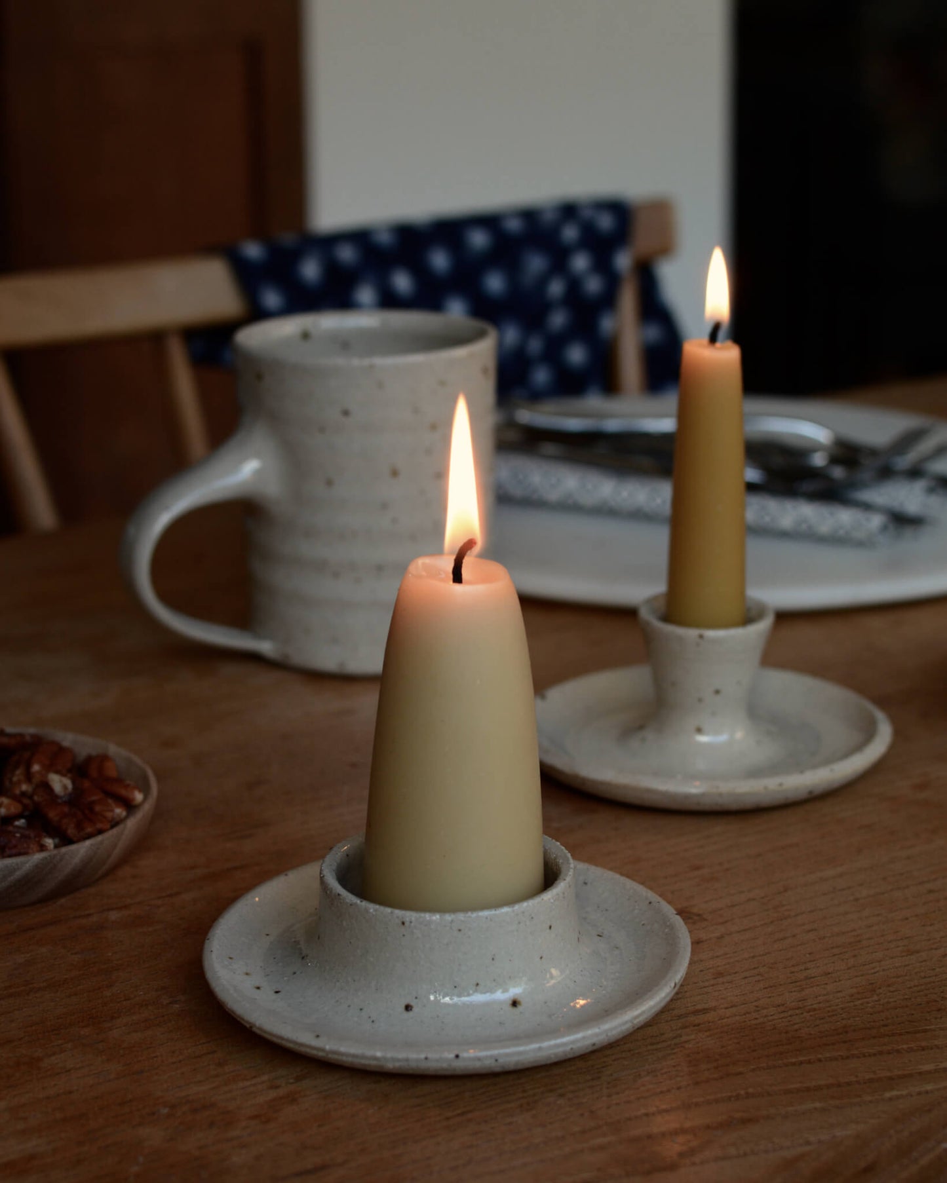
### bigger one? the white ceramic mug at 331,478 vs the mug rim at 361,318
white ceramic mug

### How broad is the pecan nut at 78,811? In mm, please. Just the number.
18

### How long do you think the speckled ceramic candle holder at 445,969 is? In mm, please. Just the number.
122

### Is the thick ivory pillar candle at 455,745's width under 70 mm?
yes

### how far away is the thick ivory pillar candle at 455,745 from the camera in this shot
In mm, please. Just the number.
564

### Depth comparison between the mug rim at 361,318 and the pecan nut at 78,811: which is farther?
mug rim

